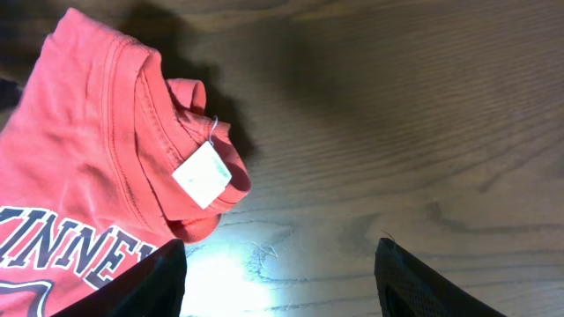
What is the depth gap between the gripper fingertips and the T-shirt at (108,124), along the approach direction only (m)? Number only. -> 0.105
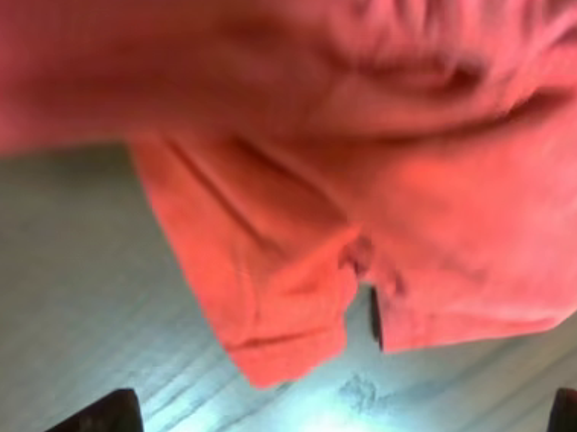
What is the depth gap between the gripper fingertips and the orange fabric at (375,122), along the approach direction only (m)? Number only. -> 0.114
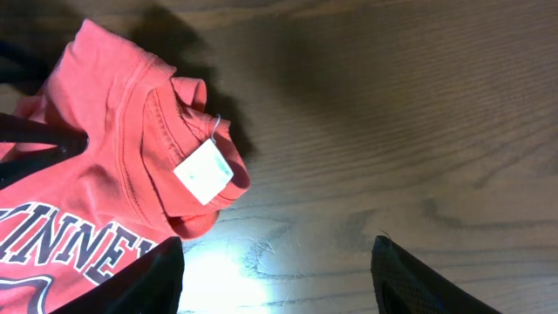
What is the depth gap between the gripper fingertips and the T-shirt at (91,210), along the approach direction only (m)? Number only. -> 0.089
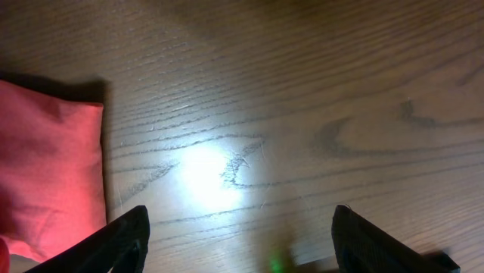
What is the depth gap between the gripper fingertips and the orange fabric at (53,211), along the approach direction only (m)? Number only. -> 0.084
